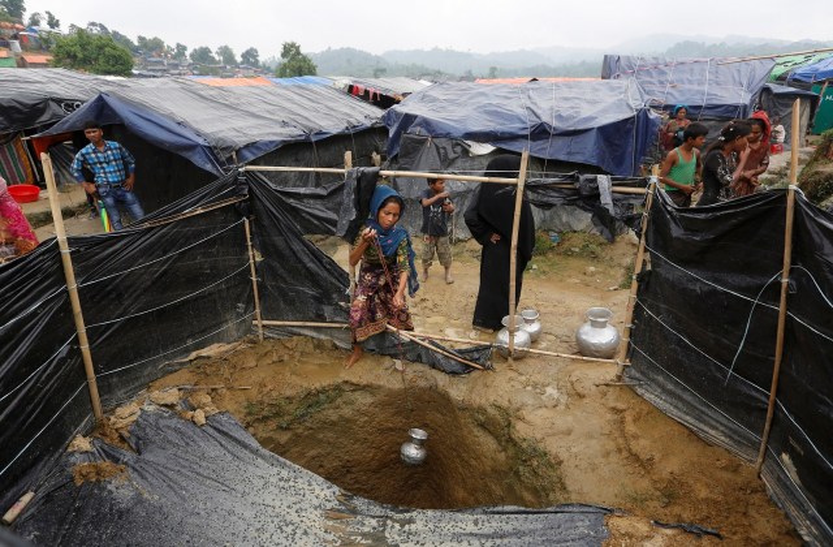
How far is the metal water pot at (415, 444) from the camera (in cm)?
445.7
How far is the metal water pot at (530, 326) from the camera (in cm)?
496.3
